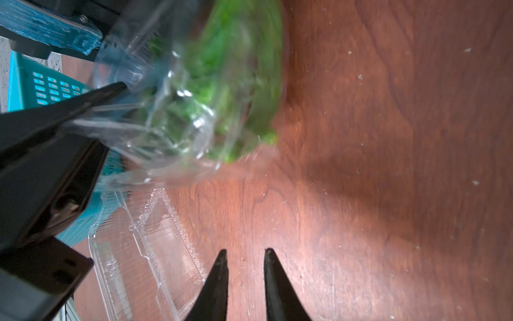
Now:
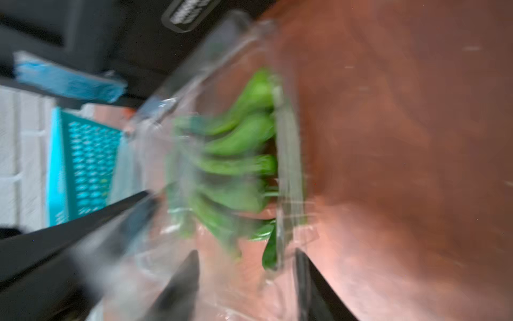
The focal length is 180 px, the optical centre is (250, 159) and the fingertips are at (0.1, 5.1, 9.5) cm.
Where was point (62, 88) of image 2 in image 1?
[24, 27]
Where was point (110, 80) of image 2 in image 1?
[84, 27]
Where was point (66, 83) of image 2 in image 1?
[28, 21]
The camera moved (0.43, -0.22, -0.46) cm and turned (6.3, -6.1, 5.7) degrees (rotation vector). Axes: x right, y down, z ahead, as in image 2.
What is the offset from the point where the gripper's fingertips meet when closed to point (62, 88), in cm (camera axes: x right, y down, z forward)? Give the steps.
Match in image 1: (24, 27)
Lens distortion: small
Corrected for the turn = (24, 27) rotated by (-6.3, 6.1, -5.7) degrees = (70, 85)
Shift in x = 70 - 62 = 8 px, too small to triangulate
Depth by eye ~ 16.5 cm
Right of the camera ~ -17.3 cm
Down from the camera ~ -6.0 cm
From the fingertips = (right, down, depth) - fingertips = (-17.3, -6.0, 16.5) - (0.1, 5.1, 9.5) = (-17.4, -11.1, 7.0) cm
Would closing now pinch that exact spot? no
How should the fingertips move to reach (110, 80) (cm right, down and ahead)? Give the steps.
Match in image 1: (84, 27)
Lens distortion: small
Corrected for the turn = (84, 27) rotated by (-6.3, 6.1, -5.7) degrees = (116, 78)
Shift in x = 116 - 110 = 6 px, too small to triangulate
Depth by eye ~ 17.0 cm
Right of the camera ~ -13.2 cm
Down from the camera ~ -6.9 cm
From the fingertips = (right, down, depth) - fingertips = (-13.2, -6.9, 17.0) - (0.1, 5.1, 9.5) = (-13.3, -12.0, 7.5) cm
Would closing now pinch that exact spot? no
